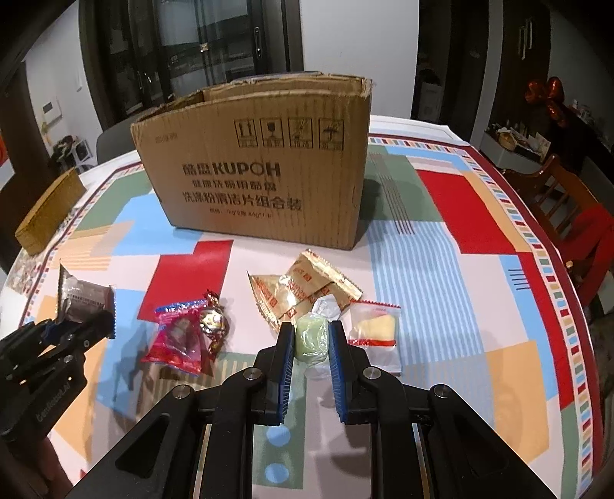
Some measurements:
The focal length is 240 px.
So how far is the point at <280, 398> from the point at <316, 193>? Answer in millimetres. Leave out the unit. 157
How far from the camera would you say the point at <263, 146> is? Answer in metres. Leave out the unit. 0.16
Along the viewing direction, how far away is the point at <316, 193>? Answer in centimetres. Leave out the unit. 19
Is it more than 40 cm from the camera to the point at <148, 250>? no
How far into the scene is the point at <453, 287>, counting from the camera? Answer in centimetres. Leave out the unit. 21
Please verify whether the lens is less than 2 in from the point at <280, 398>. no
